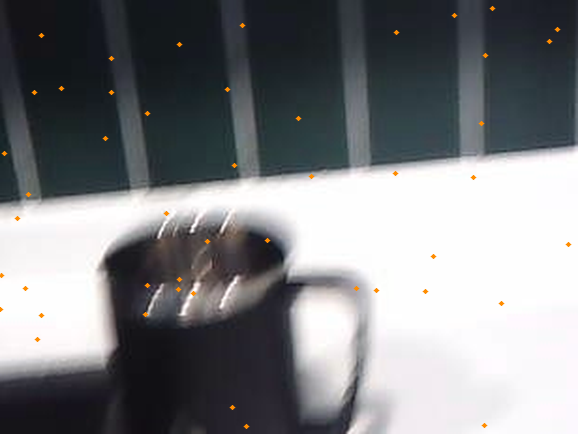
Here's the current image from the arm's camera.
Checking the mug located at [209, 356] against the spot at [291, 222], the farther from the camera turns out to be the spot at [291, 222].
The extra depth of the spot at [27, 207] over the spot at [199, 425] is 0.256 m.
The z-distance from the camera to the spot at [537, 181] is 0.592 m.
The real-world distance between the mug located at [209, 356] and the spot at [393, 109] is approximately 0.301 m.
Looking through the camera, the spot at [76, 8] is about 0.543 m away.
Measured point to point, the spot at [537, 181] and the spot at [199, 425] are 0.342 m apart.
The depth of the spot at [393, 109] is 0.580 m.
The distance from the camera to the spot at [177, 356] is 0.326 m.
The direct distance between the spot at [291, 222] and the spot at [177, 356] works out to 0.278 m.
